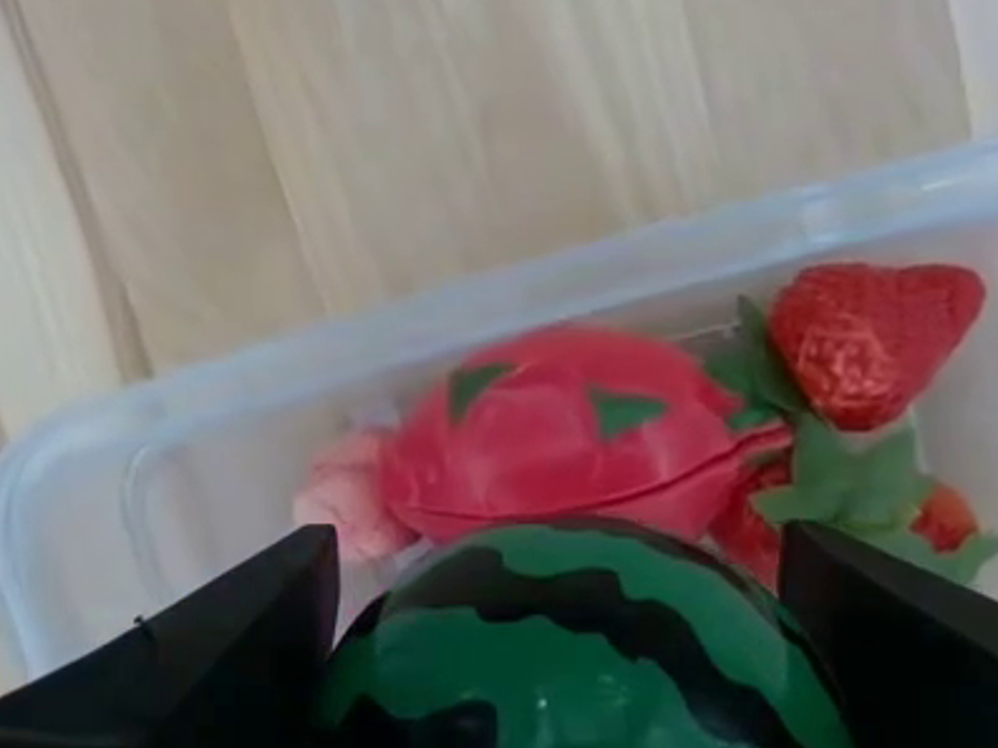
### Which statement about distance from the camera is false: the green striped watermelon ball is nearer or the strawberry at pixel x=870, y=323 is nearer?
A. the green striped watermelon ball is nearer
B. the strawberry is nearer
B

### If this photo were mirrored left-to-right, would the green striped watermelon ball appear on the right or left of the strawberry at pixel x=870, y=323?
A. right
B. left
A

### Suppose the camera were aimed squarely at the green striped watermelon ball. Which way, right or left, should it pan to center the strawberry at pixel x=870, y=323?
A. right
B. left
A

